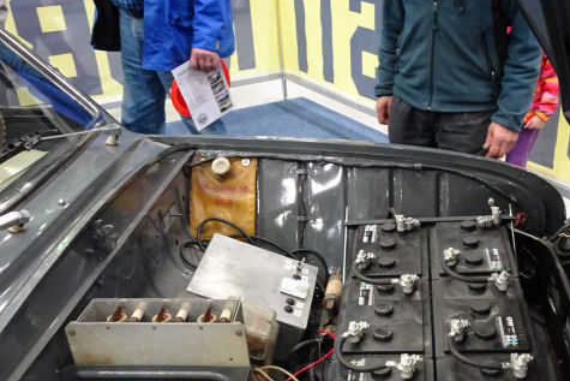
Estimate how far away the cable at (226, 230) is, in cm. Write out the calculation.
Endpoints: (192, 233), (255, 226)
True span ≈ 16.4 cm
Span in the image = √((255 − 192)² + (233 − 226)²) = 63 px
Focal length ≈ 670 px
Distance from the camera = focal length × true span ÷ span in the image = 670 × 16.4 ÷ 63 = 174.4 cm
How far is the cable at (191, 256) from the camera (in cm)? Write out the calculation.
Endpoints: (191, 240), (191, 268)
True span ≈ 7.1 cm
Span in the image = 268 − 240 = 28 px
Distance from the camera = focal length × true span ÷ span in the image = 670 × 7.1 ÷ 28 = 169.9 cm
